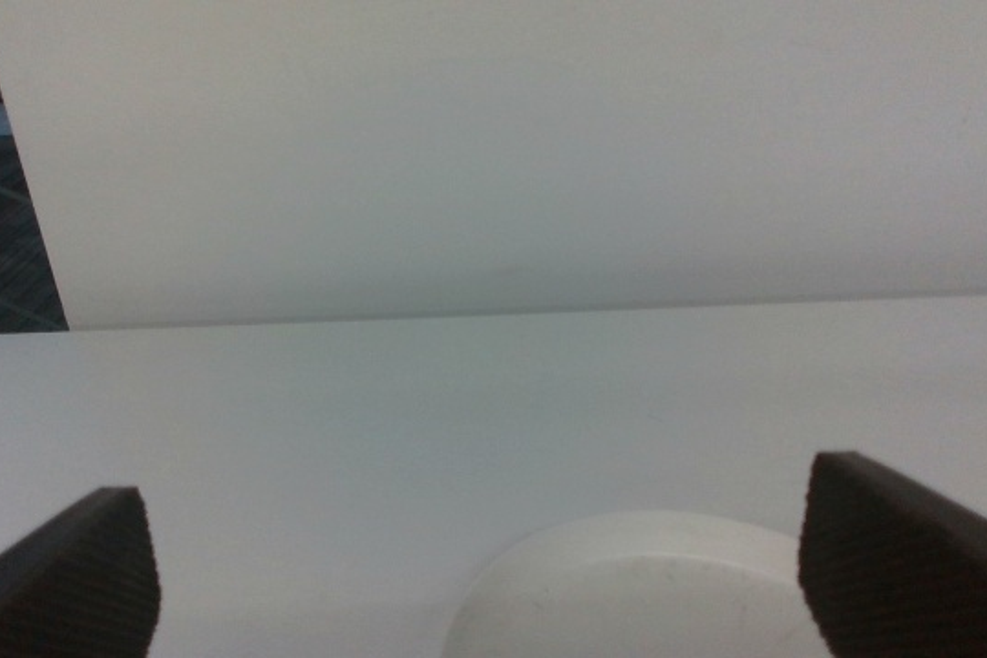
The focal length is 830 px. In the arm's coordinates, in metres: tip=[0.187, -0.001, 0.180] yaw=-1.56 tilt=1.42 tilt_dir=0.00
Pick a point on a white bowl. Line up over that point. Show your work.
White bowl: at (644, 583)
Where the gripper would land: below the image
Offset right in the image: about 0.085 m
Offset up in the image: about 0.166 m
Image right, in the arm's axes = (cos(yaw), sin(yaw)) = (cos(-1.56), sin(-1.56)) = (0.011, -1.000)
Image up, in the arm's axes = (-sin(yaw), cos(yaw)) = (1.000, 0.011)
Move = offset right * image right + offset up * image up = 0.085 * (0.011, -1.000) + 0.166 * (1.000, 0.011) = (0.167, -0.083) m
Target = tip + move = (0.187, -0.001) + (0.167, -0.083) = (0.354, -0.084) m
Distance to move = sqrt(0.167^2 + (-0.083)^2) = 0.186 m
Lined up before moving (within 0.02 m)? 0.186 >= 0.02, so no
